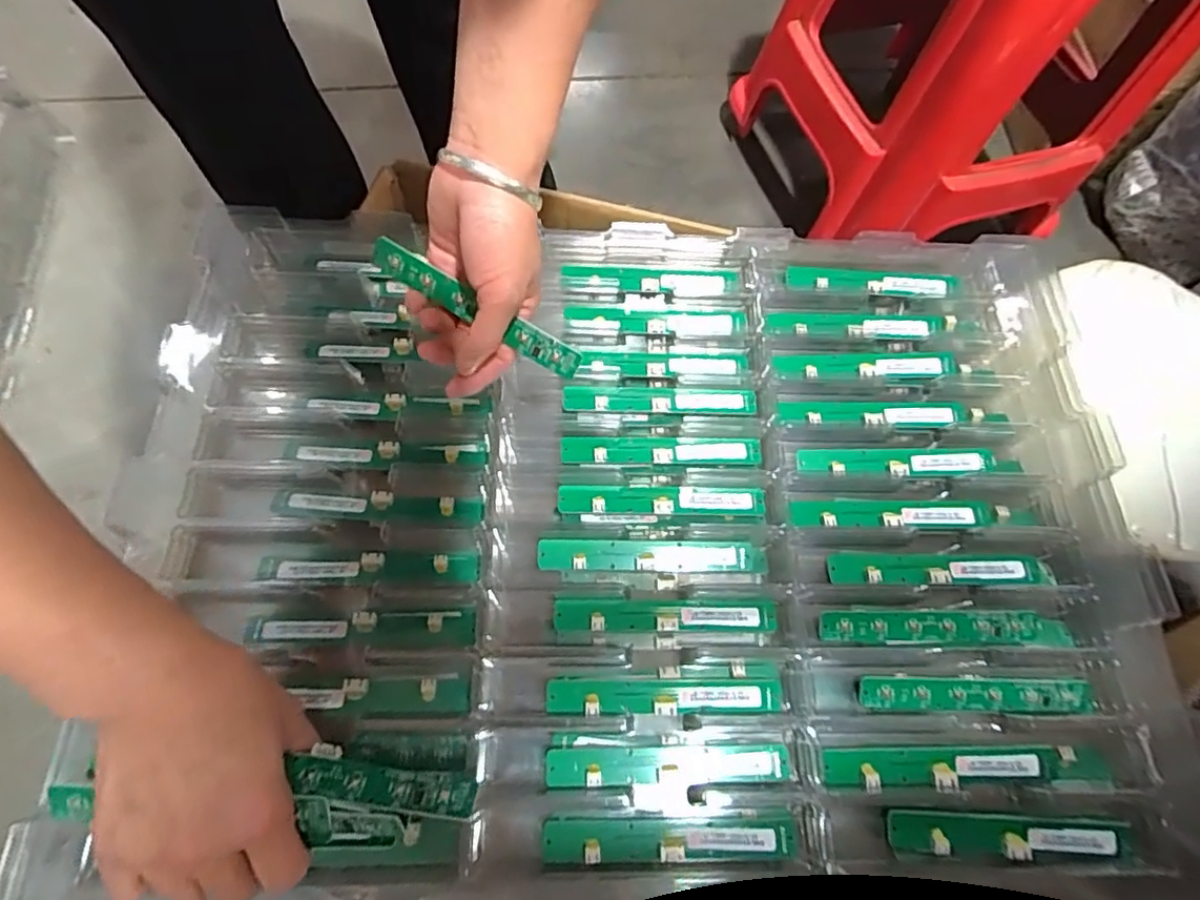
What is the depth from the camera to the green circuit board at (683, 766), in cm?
35.5
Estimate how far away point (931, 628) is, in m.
0.385
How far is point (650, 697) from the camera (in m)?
0.363
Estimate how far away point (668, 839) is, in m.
0.336
